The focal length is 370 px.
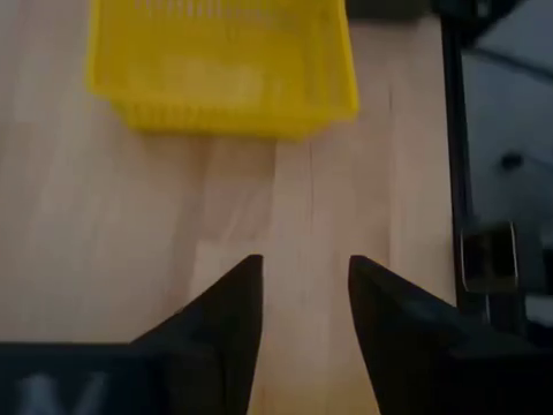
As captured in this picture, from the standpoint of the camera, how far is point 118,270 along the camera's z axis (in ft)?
0.734

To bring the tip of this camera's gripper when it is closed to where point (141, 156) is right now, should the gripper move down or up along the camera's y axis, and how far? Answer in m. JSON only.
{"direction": "up", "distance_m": 0.054}

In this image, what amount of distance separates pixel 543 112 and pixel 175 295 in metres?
2.012

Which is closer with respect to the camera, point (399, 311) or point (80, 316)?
point (399, 311)

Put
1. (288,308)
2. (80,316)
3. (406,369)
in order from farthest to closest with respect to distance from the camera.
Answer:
(288,308) → (80,316) → (406,369)

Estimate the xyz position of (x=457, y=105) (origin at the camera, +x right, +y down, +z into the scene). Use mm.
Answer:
(165, -93, 337)

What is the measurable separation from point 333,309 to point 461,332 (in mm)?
199

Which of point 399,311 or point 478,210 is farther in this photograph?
point 478,210

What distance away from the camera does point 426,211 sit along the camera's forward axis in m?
0.300

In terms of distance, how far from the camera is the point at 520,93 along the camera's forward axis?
1685 millimetres

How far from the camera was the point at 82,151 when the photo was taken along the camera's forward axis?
0.237m

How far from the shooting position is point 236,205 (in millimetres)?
257

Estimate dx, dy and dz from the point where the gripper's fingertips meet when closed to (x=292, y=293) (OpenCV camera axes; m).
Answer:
(0.000, 0.038, 0.141)

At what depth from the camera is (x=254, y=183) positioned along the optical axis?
10.43 inches

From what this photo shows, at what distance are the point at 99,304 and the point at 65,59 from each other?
6.53 inches

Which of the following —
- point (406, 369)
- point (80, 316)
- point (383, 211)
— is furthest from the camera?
point (383, 211)

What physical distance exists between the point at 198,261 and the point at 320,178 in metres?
0.109

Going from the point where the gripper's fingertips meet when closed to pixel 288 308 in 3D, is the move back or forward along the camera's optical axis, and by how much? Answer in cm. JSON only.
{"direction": "forward", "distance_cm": 13.7}

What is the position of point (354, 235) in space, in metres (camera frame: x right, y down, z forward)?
(0.057, 0.021, 0.275)

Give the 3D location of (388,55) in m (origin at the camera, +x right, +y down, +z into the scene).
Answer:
(0.101, -0.137, 0.336)

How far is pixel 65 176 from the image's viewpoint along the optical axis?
9.05 inches

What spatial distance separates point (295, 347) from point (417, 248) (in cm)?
12.3

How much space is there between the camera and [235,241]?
0.818 feet

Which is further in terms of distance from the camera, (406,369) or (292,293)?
(292,293)

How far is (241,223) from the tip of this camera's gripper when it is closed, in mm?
149

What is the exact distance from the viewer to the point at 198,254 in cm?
24.0

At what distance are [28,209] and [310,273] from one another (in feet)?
0.591
